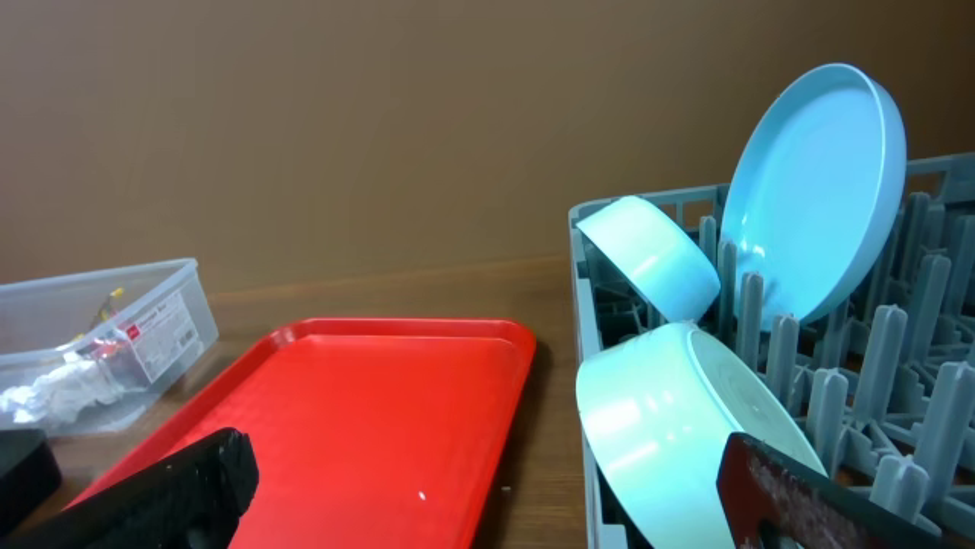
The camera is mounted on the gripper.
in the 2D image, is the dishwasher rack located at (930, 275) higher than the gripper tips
Yes.

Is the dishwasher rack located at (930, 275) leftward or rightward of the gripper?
Should be right.

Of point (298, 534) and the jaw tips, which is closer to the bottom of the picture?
Point (298, 534) is nearer the bottom of the picture than the jaw tips.

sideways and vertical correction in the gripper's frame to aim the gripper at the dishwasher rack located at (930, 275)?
Go 27.2 centimetres to the right and 5.4 centimetres down.

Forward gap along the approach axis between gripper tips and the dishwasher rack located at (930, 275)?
Approx. 20.2 centimetres.

